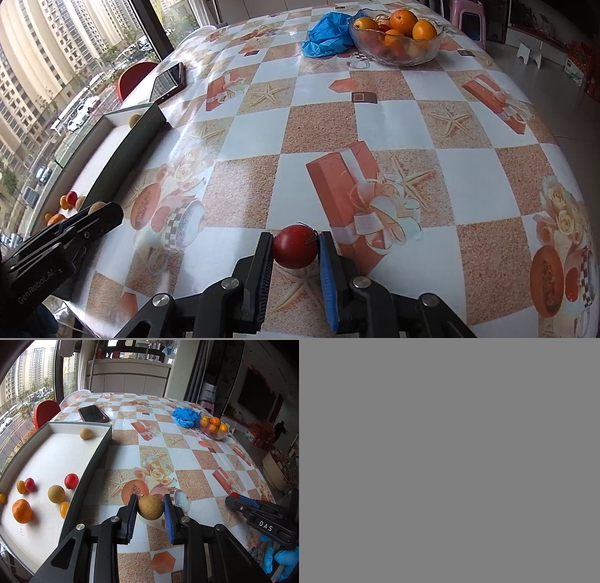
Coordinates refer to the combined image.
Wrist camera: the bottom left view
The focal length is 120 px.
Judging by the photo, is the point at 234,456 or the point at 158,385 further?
the point at 158,385

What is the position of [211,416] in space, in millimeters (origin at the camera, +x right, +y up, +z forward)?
(331, 283, 524)

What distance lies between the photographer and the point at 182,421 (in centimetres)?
35.2

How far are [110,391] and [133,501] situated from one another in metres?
1.720

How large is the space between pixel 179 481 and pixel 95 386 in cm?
171.5

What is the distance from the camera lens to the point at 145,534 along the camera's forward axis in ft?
0.423

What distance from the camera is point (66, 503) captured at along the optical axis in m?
0.113

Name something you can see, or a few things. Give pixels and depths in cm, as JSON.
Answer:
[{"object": "open white tray", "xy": [97, 459], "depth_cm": 17.6}, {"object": "round tan longan", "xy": [150, 508], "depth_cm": 10.2}]

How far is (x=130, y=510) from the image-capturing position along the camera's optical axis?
9.1 cm

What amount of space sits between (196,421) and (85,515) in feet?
1.333

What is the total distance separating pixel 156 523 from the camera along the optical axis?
0.465 ft

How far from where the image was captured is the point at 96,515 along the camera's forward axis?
13.3 cm

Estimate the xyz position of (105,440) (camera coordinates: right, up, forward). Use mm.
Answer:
(-84, 51, 200)

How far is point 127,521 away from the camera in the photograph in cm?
7.7

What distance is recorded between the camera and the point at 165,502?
0.106 meters

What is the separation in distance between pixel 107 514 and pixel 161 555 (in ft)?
0.288

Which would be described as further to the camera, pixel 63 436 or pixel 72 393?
pixel 72 393

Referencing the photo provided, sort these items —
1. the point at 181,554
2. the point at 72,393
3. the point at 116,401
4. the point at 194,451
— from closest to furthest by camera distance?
the point at 181,554 → the point at 194,451 → the point at 116,401 → the point at 72,393
